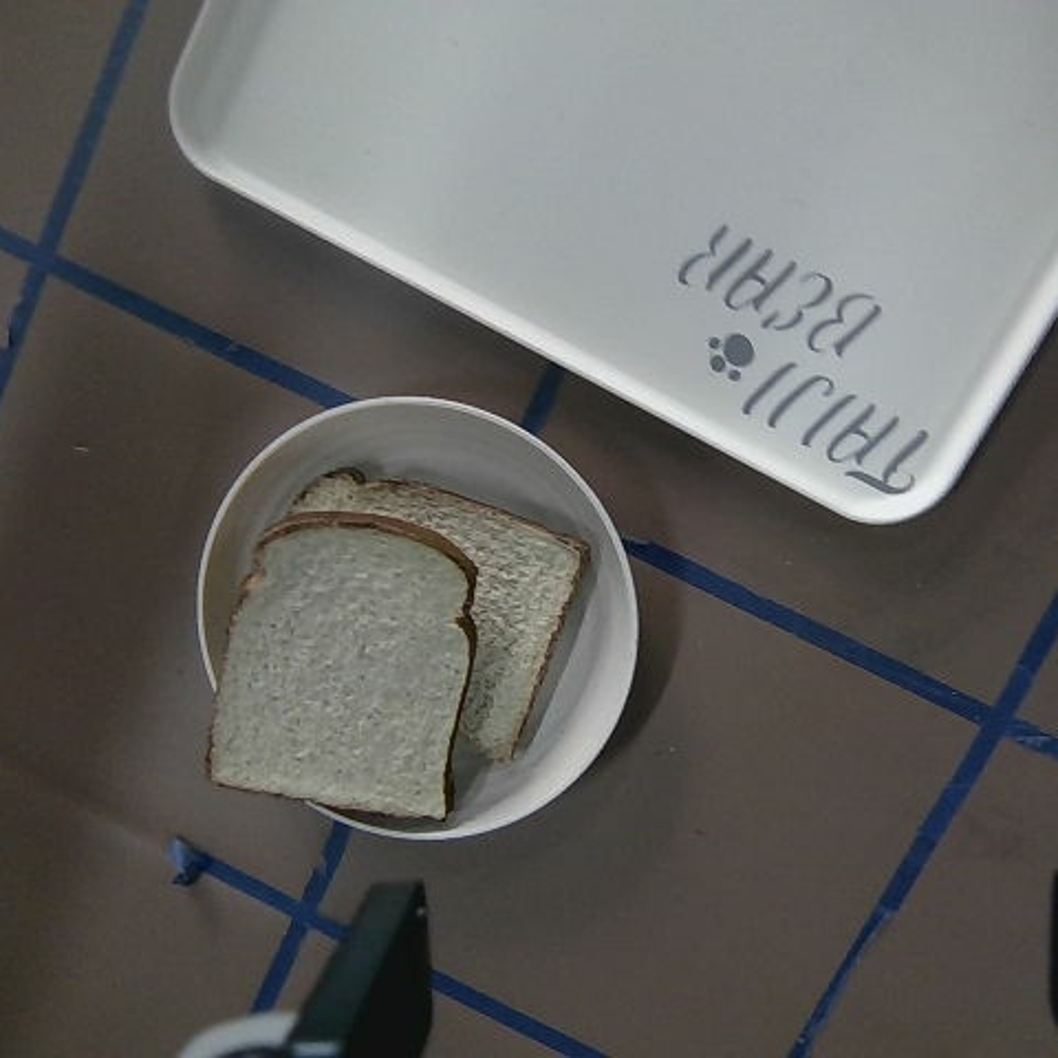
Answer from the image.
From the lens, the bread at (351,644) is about 43.3 cm away.
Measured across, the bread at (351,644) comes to 10.2 cm.
